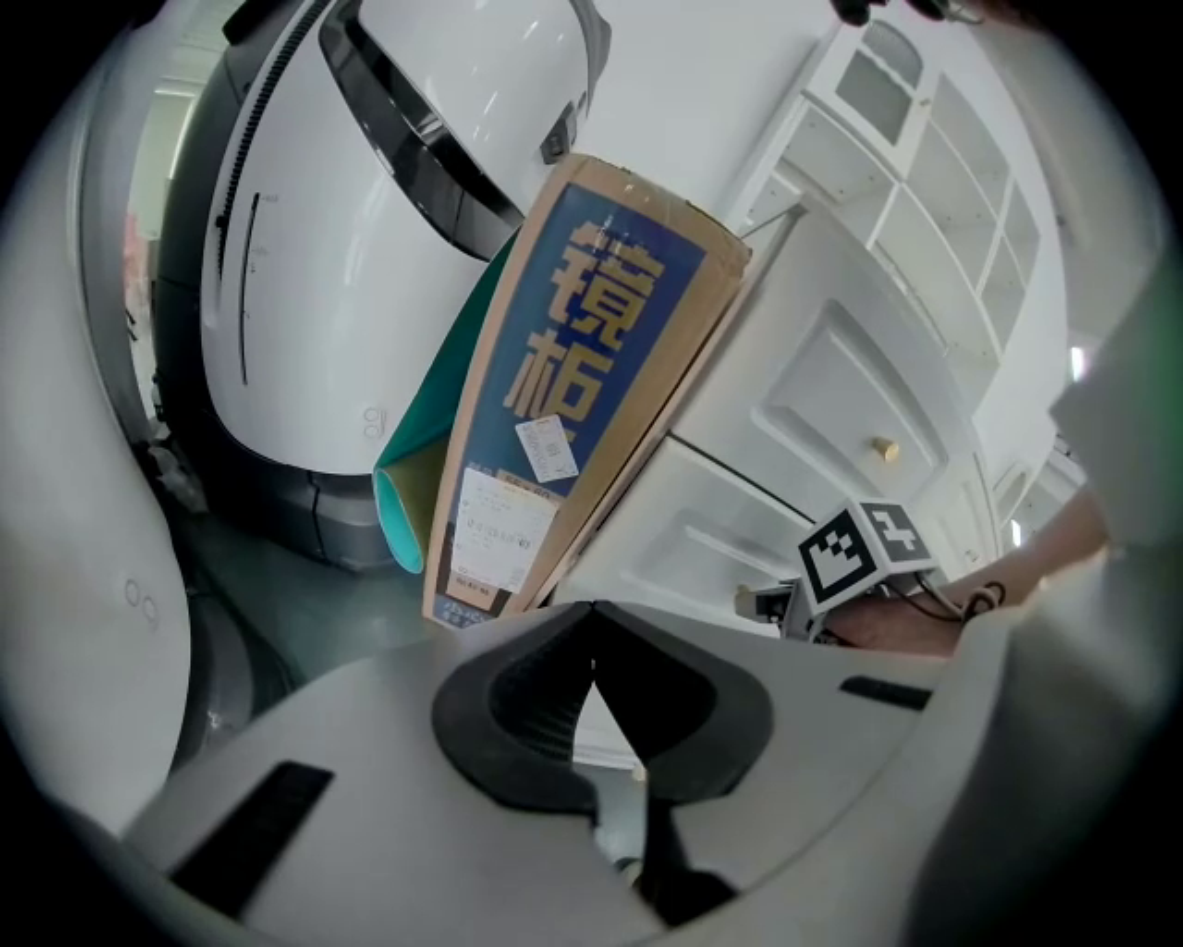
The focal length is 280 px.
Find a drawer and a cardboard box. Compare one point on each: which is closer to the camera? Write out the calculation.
Drawer: at (692, 533), depth ≈ 30.1 cm
Cardboard box: at (618, 283), depth ≈ 17.1 cm
Depths: 17.1 < 30.1
Closer: cardboard box
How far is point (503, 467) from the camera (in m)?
0.257
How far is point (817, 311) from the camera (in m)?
0.168
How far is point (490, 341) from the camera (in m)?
0.197
